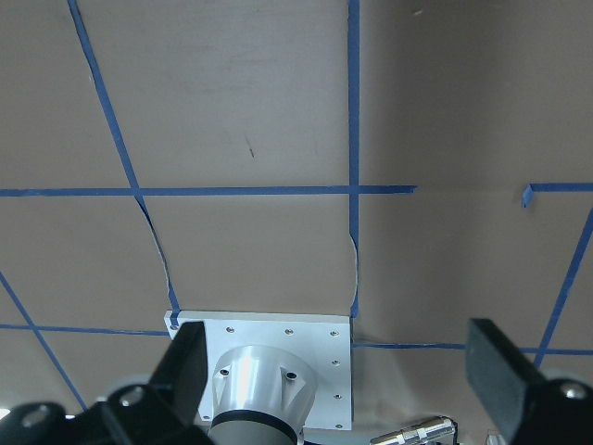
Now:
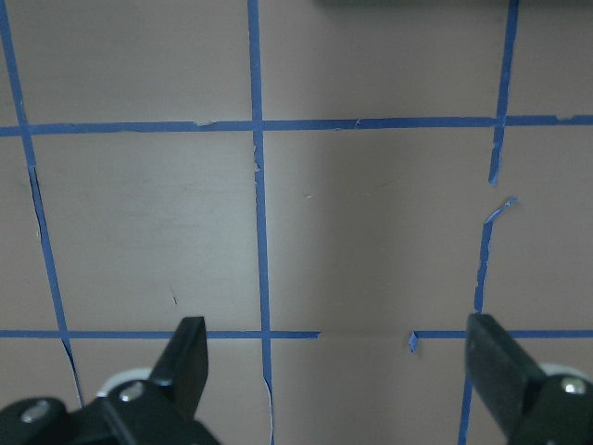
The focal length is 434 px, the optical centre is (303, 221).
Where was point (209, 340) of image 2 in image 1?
[290, 197]
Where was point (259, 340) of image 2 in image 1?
[346, 196]
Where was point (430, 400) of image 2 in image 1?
[535, 259]
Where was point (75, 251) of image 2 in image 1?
[135, 98]
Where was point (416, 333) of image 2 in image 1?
[532, 186]
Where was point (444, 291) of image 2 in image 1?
[577, 136]
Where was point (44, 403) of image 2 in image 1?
on the gripper
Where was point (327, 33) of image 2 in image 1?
out of view
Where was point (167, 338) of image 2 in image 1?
[245, 195]
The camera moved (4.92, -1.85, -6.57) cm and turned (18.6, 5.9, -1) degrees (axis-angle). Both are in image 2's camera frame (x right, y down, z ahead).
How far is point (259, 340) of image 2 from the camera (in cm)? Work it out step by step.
Match in image 1: (346, 196)
Lens distortion: small
Corrected for the turn = (346, 196) rotated by (-18.6, -5.9, 1) degrees = (301, 340)
Shift in x = 301 - 259 = 42 px
Pixels from centre = 301 - 303 = -2 px
Depth = (focal length * move right - pixels from centre * move ahead) / shift = (434 * 4.92 - (-2) * (-6.57)) / 42 = (2135.28 - 13.14) / 42 = 2122.14 / 42 = 50.5 cm
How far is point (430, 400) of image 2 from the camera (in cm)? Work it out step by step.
Match in image 1: (535, 259)
Lens distortion: small
Corrected for the turn = (535, 259) rotated by (-18.6, -5.9, 1) degrees = (495, 409)
Shift in x = 495 - 430 = 65 px
Pixels from centre = 495 - 303 = 192 px
Depth = (focal length * move right - pixels from centre * move ahead) / shift = (434 * 4.92 - 192 * (-6.57)) / 65 = (2135.28 - (-1261.44)) / 65 = 3396.72 / 65 = 52.3 cm
